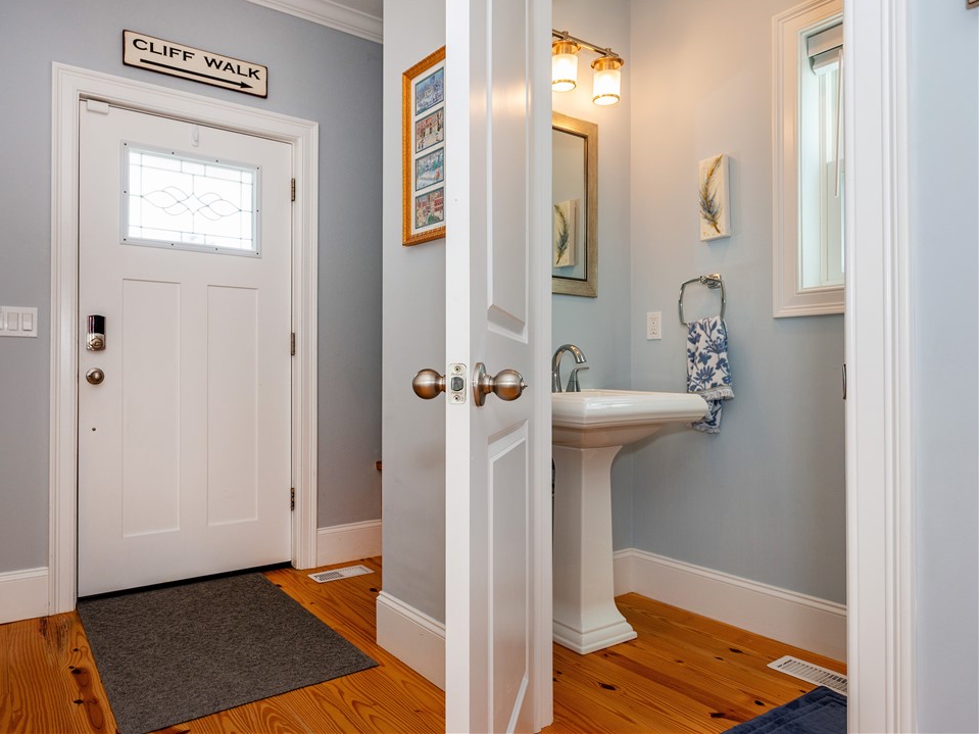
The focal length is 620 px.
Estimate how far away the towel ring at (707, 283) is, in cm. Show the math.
Edge pixels: (687, 280), (687, 325)
True span ≈ 17.6 cm
Apparent span = 325 − 280 = 45 px
Distance = focal length × true span ÷ apparent span = 620 × 17.6 ÷ 45 = 242.5 cm
